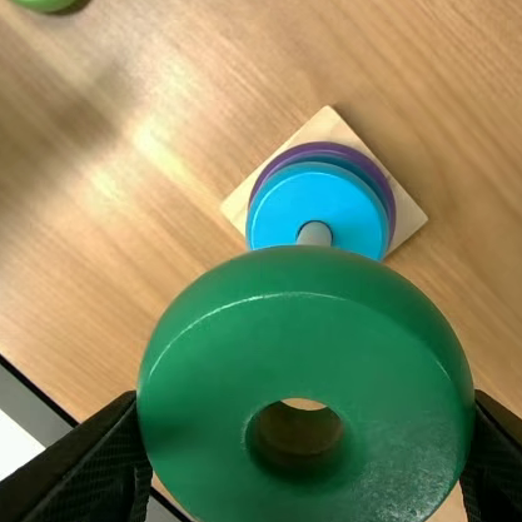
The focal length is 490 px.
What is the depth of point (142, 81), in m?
0.28
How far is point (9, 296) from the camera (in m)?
0.32
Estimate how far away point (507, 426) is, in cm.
7.4
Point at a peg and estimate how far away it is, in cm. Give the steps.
Pixel: (316, 233)
Edges: (299, 234), (331, 234)
Apparent span = 331 − 299 = 32 px
Actual span ≈ 1.3 cm
Depth = focal length × actual span ÷ apparent span = 490 × 1.3 ÷ 32 = 19.9 cm
